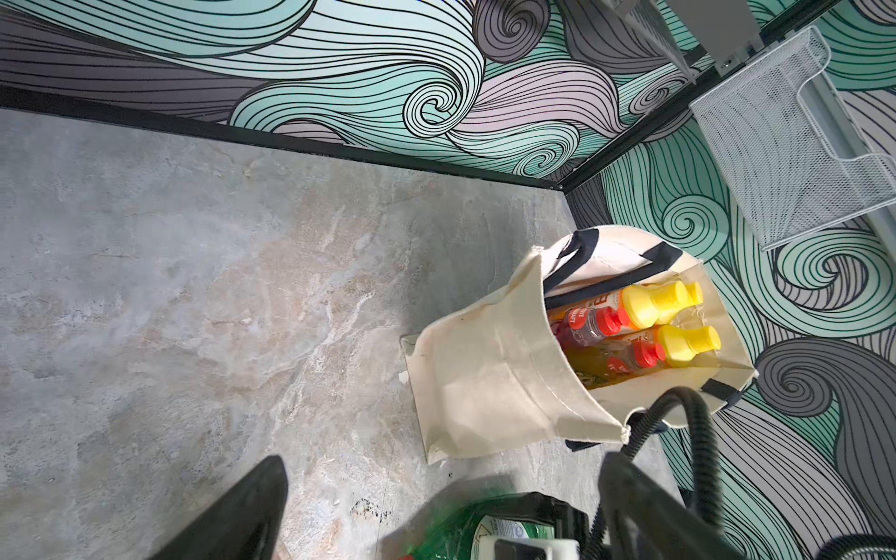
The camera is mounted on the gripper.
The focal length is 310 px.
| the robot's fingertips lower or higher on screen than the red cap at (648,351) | Lower |
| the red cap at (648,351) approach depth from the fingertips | 0.238 metres |
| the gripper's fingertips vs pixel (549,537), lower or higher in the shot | Higher |
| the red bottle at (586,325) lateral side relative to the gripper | Right |
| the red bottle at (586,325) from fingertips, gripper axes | 0.168 metres to the right, 0.116 metres down, 0.244 metres forward |
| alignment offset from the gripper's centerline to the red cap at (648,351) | 0.247 metres to the right, 0.146 metres down |
